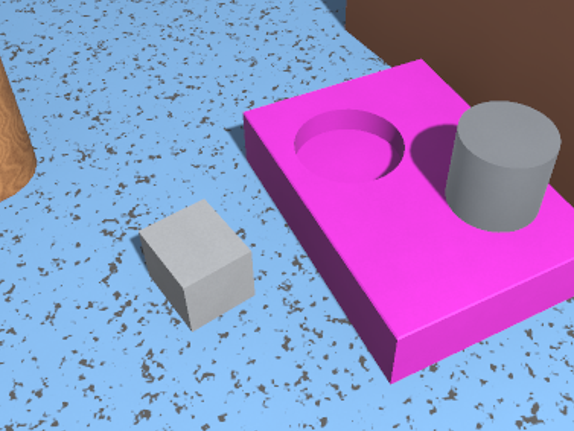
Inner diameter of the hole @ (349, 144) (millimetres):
40 mm
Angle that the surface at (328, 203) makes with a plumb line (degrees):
90 deg
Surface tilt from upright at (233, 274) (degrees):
0 deg
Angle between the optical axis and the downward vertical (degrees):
43 deg
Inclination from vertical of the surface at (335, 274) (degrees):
0 deg
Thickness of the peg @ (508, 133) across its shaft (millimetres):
32 mm
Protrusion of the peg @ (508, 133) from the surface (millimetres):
28 mm
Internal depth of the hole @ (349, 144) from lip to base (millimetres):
10 mm
